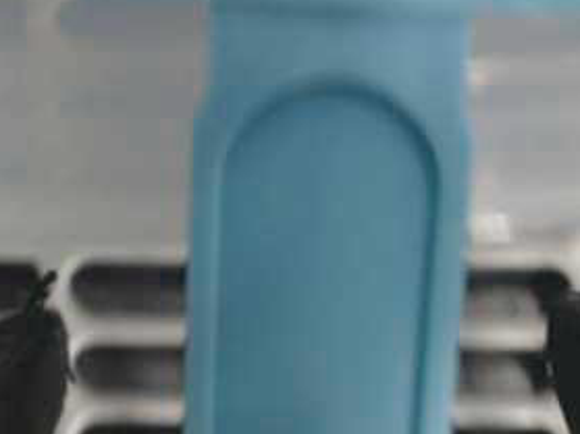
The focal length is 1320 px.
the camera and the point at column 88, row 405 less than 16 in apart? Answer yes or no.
yes
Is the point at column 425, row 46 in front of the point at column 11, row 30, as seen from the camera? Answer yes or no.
yes
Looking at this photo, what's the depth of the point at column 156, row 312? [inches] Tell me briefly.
The z-distance from the camera to the point at column 156, row 312 is 8.5 in.
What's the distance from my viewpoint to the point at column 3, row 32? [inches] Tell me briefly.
From the viewpoint of this photo, the point at column 3, row 32 is 7.8 in away.
